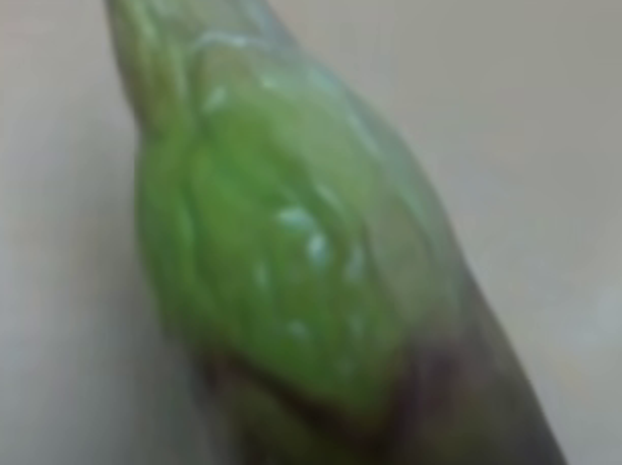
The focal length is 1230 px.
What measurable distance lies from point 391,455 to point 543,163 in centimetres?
12.8

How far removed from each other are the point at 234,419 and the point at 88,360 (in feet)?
0.258

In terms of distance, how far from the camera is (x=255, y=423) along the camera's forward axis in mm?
100

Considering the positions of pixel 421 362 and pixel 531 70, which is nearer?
pixel 421 362

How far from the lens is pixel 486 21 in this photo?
0.680 ft

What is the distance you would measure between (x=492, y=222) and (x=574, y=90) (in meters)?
0.029

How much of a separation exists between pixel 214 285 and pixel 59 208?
76 mm

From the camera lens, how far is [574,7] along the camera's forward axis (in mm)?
217

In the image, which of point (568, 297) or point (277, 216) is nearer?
point (277, 216)

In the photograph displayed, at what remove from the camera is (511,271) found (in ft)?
0.706

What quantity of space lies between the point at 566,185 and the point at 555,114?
0.042ft

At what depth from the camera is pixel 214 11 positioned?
10.4 centimetres

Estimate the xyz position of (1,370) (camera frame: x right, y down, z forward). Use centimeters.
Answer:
(-4.1, 1.9, 16.9)

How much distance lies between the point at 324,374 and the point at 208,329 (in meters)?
0.010

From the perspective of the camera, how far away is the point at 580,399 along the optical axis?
0.226m

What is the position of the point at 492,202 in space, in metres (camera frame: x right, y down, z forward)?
(0.031, -0.005, 0.212)

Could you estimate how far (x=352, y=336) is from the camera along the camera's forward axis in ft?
0.319

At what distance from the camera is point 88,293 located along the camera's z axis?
0.174m

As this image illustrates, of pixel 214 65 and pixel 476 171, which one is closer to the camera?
pixel 214 65

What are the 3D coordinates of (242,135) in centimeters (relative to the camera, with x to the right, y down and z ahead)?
(-0.5, -0.8, 10.1)

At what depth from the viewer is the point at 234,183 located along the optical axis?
0.100 meters
